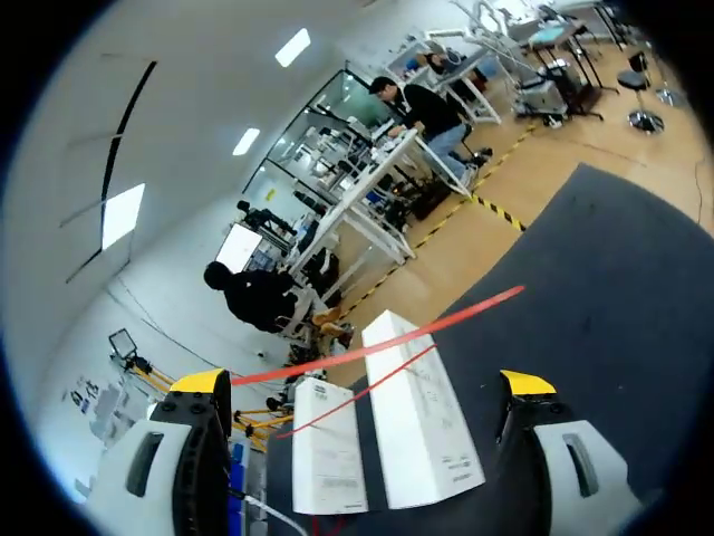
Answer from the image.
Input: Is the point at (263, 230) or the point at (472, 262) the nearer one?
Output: The point at (472, 262).
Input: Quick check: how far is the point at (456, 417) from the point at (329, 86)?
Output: Best guess: 20.1 ft.
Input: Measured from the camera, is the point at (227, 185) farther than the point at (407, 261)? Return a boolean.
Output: true
